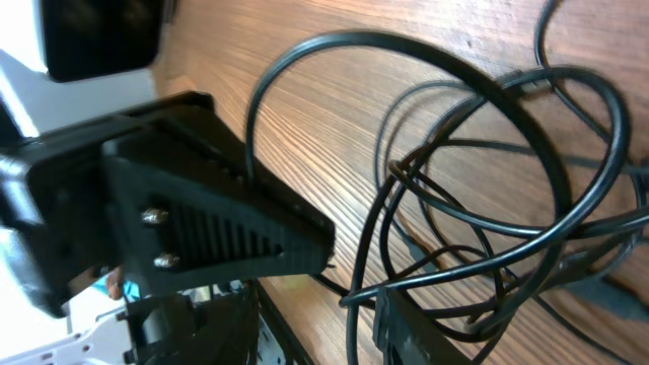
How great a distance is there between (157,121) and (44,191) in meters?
0.04

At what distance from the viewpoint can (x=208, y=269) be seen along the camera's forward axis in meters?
0.12

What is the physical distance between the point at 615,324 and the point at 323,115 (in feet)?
0.85

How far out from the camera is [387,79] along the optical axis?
0.27m

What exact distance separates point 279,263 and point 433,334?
0.06 meters

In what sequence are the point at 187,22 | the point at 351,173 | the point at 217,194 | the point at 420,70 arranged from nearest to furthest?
the point at 217,194
the point at 420,70
the point at 351,173
the point at 187,22

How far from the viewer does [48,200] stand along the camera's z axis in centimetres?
9.9

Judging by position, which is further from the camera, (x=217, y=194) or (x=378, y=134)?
(x=378, y=134)

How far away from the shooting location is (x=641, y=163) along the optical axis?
0.506ft

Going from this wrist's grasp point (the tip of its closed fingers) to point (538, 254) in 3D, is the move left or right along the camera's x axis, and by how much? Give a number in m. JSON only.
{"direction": "right", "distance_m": 0.127}

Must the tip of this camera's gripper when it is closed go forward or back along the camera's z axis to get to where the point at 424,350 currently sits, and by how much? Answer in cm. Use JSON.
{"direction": "back", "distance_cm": 3.5}

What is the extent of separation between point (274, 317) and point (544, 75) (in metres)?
0.38

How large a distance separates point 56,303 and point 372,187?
0.22m

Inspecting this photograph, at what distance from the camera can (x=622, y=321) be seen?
16.4 cm

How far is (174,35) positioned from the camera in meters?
0.68

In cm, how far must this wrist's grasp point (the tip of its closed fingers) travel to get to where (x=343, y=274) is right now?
23.9

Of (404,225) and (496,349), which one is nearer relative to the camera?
(496,349)

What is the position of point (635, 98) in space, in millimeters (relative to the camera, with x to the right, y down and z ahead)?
(149, -39, 154)

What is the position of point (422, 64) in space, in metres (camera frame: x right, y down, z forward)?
(0.074, -0.086, 0.240)

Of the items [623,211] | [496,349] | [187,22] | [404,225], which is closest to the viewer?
[623,211]

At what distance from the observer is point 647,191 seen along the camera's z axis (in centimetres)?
15.3

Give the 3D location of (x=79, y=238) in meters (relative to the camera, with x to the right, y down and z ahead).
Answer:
(-0.084, 0.020, 0.113)

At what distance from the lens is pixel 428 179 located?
0.24 m

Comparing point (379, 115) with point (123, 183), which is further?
point (379, 115)

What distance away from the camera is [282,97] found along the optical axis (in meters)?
0.38

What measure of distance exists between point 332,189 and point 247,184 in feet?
0.71

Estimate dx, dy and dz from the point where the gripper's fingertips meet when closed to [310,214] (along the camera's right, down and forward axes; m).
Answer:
(-0.003, -0.024, 0.018)
